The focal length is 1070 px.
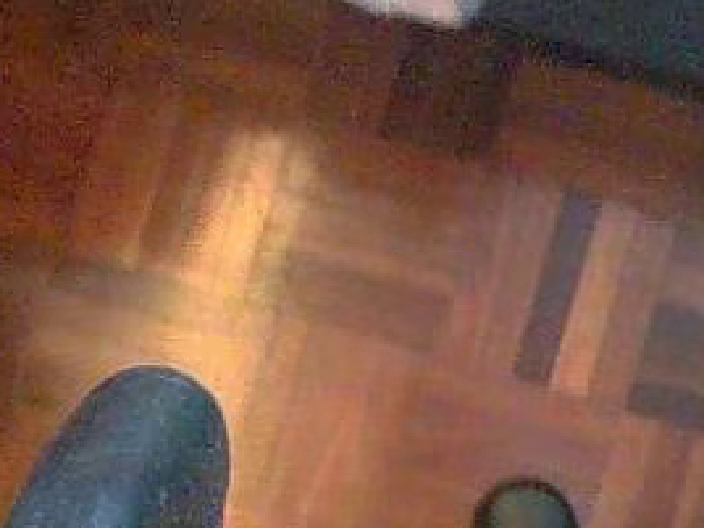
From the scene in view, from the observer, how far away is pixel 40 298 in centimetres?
69.7

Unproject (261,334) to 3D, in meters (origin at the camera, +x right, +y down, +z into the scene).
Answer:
(-0.058, 0.046, 0.687)

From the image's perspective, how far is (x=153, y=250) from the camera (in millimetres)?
697

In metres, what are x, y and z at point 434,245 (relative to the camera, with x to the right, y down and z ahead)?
(0.053, -0.011, 0.687)

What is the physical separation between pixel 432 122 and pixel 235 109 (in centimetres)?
12.7

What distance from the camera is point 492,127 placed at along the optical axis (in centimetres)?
69.4

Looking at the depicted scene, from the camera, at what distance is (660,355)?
2.202 ft

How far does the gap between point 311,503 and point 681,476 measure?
9.34 inches

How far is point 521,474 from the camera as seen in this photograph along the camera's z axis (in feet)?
2.19

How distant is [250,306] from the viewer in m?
0.69

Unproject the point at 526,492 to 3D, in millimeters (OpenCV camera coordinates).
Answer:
(111, 145, 662)

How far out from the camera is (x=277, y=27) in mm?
708

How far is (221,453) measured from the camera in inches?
4.00

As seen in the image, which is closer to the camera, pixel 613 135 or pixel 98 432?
pixel 98 432

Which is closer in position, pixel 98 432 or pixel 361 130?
pixel 98 432

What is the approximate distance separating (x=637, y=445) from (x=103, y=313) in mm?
353

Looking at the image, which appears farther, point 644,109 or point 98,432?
point 644,109

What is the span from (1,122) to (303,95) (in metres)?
0.20

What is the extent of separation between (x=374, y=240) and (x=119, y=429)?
0.61 m

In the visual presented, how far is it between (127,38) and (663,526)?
46.7cm

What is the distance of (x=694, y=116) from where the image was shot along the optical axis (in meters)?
0.69
